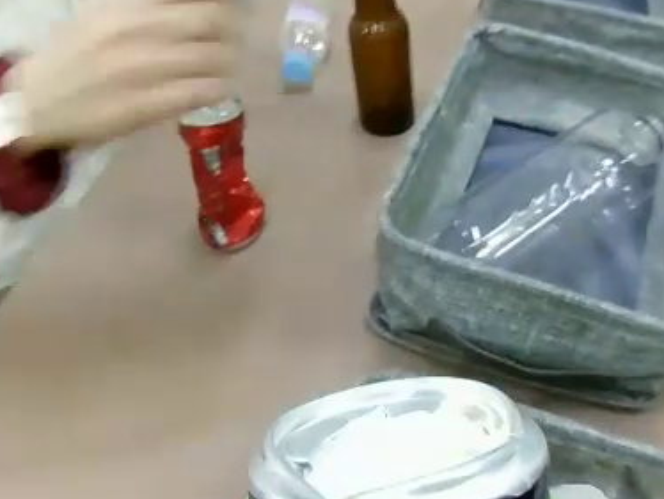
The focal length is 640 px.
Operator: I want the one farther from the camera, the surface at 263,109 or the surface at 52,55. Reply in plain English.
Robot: The surface at 263,109.
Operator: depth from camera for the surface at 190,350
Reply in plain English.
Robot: Looks like 480 mm.
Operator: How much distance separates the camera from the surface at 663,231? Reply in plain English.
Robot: The surface at 663,231 sits about 481 mm away.
